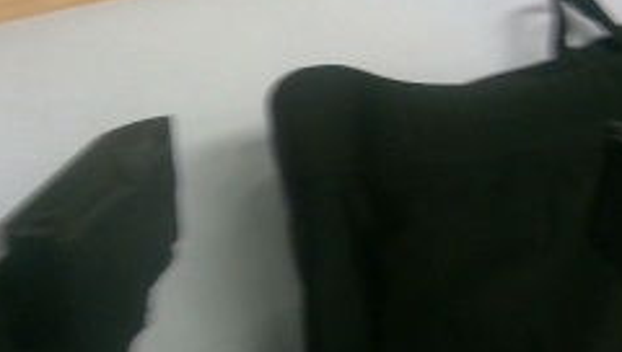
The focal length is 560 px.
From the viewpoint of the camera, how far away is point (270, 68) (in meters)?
0.181

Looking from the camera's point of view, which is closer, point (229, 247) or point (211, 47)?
point (229, 247)

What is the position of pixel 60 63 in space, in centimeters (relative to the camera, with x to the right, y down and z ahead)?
(-7.6, -3.4, 17.1)

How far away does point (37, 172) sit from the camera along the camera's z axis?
0.151 meters

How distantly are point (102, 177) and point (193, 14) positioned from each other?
0.123 meters

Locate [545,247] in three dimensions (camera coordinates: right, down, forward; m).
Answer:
(0.059, 0.018, 0.140)

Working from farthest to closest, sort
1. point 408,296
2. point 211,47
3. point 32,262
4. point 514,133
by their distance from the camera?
point 211,47 > point 514,133 > point 408,296 > point 32,262

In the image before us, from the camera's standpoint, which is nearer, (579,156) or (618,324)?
(618,324)

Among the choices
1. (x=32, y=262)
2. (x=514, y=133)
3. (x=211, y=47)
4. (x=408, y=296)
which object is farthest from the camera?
(x=211, y=47)

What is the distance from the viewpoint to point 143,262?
0.084 metres

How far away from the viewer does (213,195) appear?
15.5cm

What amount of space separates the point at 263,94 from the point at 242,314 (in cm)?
6.9

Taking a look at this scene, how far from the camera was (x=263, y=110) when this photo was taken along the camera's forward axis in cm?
17.2

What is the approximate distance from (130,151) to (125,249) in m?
0.016

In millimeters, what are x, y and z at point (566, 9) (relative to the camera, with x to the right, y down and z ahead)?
(102, -66, 214)

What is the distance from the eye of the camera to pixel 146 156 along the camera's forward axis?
0.087 metres

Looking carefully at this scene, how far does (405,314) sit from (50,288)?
0.084 meters

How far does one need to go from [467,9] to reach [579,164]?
0.276 ft

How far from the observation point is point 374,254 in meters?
0.127

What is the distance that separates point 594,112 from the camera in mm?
165

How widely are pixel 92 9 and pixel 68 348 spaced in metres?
0.144

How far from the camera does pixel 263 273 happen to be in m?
0.146

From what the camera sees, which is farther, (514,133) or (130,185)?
(514,133)
